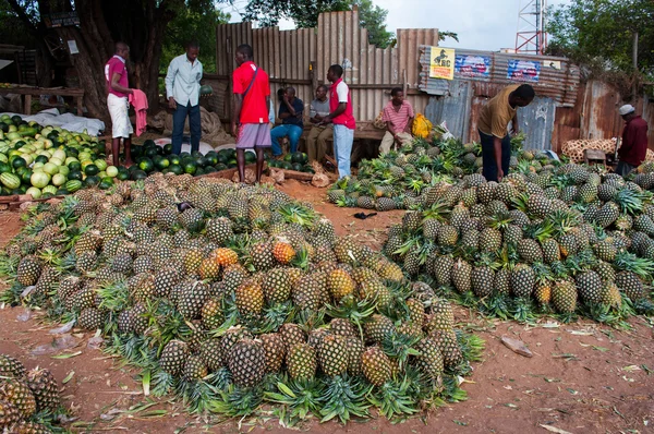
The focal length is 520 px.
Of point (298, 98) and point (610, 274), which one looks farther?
point (298, 98)

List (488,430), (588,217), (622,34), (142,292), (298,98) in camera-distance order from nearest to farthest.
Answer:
(488,430)
(142,292)
(588,217)
(298,98)
(622,34)

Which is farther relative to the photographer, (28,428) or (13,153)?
(13,153)

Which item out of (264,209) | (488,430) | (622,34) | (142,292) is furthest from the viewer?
(622,34)

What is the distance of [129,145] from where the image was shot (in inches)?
383

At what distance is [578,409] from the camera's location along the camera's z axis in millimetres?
3590

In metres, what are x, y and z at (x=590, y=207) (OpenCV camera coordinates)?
(3.08, -0.11, 6.06)

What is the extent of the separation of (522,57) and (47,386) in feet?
36.2

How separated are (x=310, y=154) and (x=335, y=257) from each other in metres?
8.77

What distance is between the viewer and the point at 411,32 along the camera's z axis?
39.0 ft

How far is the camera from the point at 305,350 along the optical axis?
344 cm

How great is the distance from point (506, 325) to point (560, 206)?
1520 mm

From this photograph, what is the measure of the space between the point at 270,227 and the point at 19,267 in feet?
9.06

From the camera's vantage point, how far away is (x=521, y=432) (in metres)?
3.34

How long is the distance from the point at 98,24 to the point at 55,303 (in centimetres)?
1019

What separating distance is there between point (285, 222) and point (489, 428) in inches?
102

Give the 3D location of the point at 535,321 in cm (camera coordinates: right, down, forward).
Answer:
(200, 100, 496)

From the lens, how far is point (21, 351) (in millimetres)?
4273

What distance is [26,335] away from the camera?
456 centimetres

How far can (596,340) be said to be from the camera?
466cm

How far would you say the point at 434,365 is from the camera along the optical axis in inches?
143

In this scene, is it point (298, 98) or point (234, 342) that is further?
point (298, 98)

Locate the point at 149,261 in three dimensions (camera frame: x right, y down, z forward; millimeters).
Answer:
(-1564, 390, 4574)
